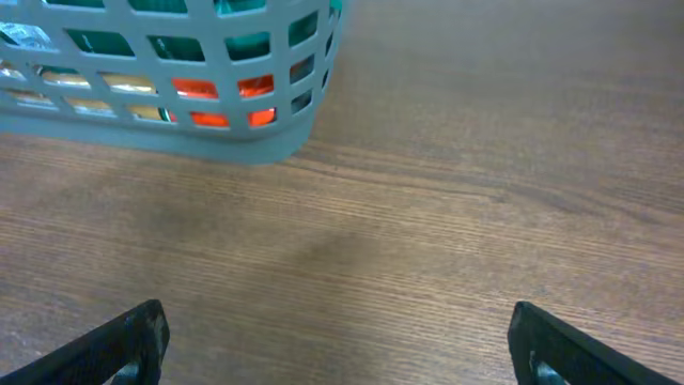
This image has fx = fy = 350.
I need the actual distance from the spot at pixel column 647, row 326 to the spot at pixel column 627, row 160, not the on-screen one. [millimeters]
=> 123 millimeters
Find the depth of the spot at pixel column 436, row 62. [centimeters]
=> 31.0 centimeters
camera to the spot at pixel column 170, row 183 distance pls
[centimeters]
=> 22.9 centimeters
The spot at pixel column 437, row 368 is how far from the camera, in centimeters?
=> 16.9 centimeters
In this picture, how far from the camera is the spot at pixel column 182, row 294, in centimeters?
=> 18.7 centimeters
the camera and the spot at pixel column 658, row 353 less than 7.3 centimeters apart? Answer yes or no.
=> no
